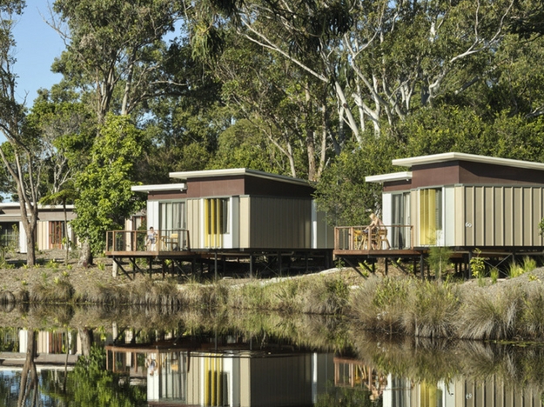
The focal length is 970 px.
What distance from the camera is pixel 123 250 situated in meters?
31.4

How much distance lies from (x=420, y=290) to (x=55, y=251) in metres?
24.4

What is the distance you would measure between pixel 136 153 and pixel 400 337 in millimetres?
16666

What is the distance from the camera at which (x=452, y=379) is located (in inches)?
550

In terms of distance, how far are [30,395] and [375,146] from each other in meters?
19.0

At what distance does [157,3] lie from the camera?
113ft

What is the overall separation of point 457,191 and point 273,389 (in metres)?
12.3

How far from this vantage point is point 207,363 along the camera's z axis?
655 inches

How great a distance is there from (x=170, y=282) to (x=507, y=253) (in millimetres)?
9156

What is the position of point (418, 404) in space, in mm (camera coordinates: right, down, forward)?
(1814, 2505, 12163)

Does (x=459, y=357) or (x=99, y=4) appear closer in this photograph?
(x=459, y=357)

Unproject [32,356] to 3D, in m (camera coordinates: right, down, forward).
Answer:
(-4.35, 2.77, 17.45)

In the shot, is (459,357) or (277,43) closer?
(459,357)

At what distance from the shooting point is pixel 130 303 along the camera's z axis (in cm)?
2704

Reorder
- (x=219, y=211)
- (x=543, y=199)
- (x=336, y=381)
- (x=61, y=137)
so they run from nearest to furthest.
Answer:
(x=336, y=381) < (x=543, y=199) < (x=219, y=211) < (x=61, y=137)

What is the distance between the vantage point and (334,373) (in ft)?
49.2

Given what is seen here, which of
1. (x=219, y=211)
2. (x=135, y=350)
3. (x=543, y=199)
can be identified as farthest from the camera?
(x=219, y=211)

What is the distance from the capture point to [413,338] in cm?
1878

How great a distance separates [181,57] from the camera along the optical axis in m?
37.3

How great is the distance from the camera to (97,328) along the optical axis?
73.5ft

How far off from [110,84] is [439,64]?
40.4ft

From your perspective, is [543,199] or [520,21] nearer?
[520,21]

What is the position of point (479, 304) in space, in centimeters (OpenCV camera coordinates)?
(384, 188, 1824)
